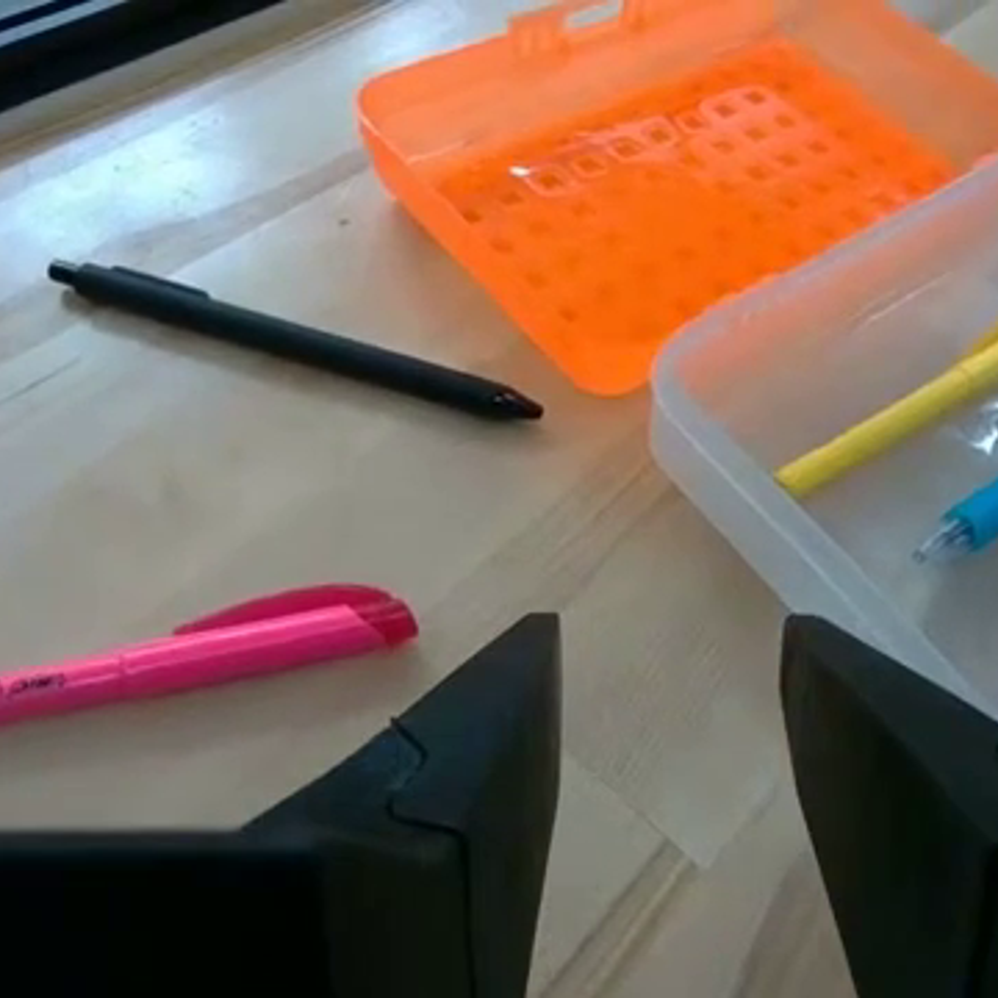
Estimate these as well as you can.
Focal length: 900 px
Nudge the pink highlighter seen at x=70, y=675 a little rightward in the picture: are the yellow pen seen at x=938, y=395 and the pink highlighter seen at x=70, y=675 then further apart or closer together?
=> closer together
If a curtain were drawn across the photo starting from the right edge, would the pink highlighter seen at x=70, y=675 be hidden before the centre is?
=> no
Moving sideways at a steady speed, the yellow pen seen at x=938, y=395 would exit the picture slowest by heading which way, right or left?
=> left
